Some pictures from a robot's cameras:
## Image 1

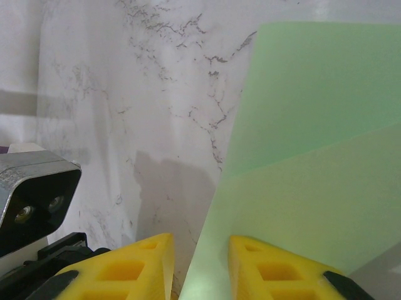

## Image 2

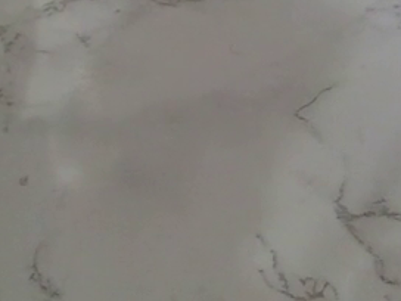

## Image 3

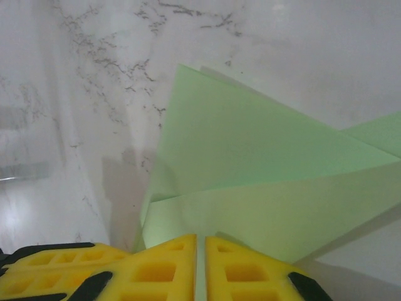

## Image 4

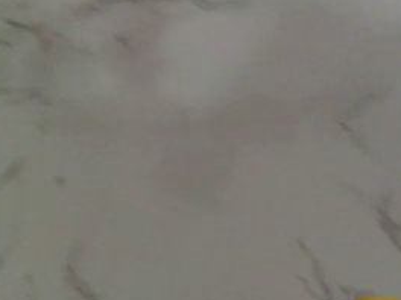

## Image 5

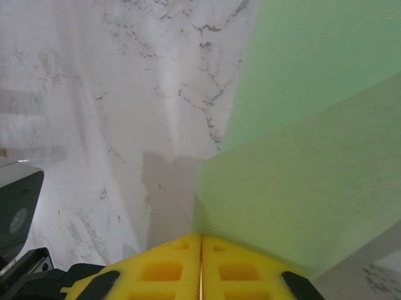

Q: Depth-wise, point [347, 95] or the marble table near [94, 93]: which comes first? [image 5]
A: point [347, 95]
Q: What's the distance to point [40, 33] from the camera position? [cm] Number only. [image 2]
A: 21.2
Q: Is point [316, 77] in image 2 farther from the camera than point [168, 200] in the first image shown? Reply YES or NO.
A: YES.
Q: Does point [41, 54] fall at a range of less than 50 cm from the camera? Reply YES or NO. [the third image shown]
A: YES.
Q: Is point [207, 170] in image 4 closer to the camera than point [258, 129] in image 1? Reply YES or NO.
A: NO.
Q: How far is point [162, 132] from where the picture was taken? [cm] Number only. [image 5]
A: 13.0
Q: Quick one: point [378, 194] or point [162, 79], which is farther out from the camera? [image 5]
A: point [162, 79]
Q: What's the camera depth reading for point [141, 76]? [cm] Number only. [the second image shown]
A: 19.4
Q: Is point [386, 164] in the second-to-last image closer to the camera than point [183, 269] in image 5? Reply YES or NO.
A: NO.
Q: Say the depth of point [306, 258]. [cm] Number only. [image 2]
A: 16.6
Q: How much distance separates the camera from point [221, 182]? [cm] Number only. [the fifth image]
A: 9.1
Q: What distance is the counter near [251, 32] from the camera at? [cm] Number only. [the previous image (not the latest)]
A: 19.5
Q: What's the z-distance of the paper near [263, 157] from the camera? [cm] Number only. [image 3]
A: 7.8
